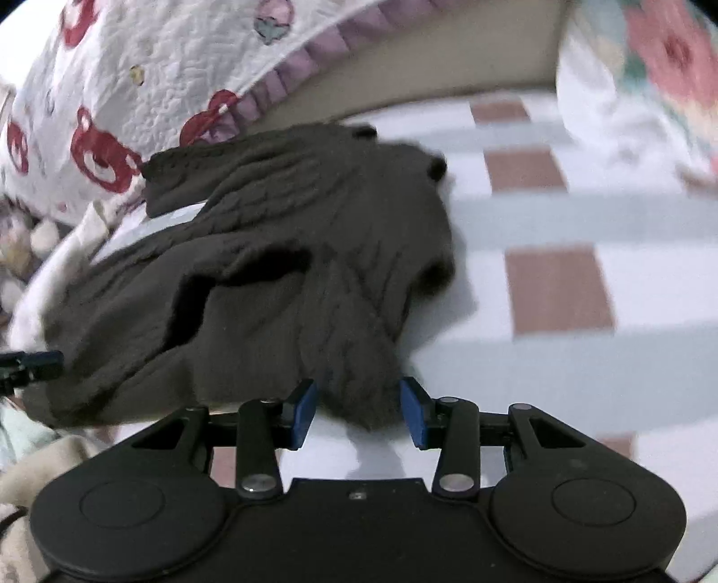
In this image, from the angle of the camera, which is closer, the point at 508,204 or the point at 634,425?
the point at 634,425

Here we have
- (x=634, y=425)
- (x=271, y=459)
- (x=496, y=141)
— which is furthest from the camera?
(x=496, y=141)

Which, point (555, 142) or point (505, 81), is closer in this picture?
point (555, 142)

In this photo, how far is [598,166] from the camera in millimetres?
215

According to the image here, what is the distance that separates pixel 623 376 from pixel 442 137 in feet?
0.948

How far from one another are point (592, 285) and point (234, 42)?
53.0cm

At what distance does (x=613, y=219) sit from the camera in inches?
7.28

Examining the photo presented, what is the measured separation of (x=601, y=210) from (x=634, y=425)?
0.159 metres

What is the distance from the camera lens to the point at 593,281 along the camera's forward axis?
0.558ft

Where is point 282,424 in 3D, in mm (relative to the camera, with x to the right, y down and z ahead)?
(-23, 34, 91)

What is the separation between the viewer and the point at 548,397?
14.8 cm

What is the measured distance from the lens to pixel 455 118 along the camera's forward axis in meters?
0.328

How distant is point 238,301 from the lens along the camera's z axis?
20.5 cm

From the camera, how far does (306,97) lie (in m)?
0.415

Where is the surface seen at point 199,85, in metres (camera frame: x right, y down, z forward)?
(-0.266, -0.367, 0.403)

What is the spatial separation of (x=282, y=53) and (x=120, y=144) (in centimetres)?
43.4

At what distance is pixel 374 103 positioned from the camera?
411 millimetres

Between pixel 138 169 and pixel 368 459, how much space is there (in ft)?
2.452

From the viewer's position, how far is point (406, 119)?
362 mm

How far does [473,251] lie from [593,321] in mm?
94

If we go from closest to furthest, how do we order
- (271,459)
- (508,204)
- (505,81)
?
(271,459) → (508,204) → (505,81)

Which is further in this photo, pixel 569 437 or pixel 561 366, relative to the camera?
pixel 561 366

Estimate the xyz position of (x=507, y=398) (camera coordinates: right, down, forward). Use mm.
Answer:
(76, 47, 157)
